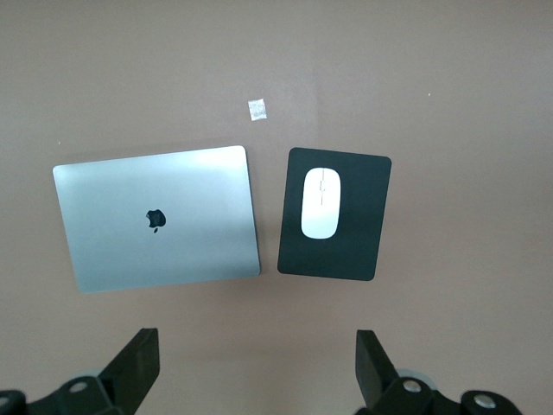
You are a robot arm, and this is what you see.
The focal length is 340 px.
Say the depth of the mouse at pixel (320,203). [millimetres]

536 mm

Need depth of the spot at pixel (479,173) from the camera. [millimetres]

532 mm

What depth would a depth sensor at the camera report for the spot at pixel (65,263)? [millimetres]

552 mm

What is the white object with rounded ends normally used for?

Moving a computer's pointer and clicking

Where along the depth axis is the grey laptop at pixel (155,216), counting from the camera? [millimetres]

528 mm

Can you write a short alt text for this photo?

A laptop and a mouse on a dark pad lie on a plain beige surface, with black gripper parts at the bottom edge.

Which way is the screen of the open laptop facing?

The laptop isn't open; its lid is closed.

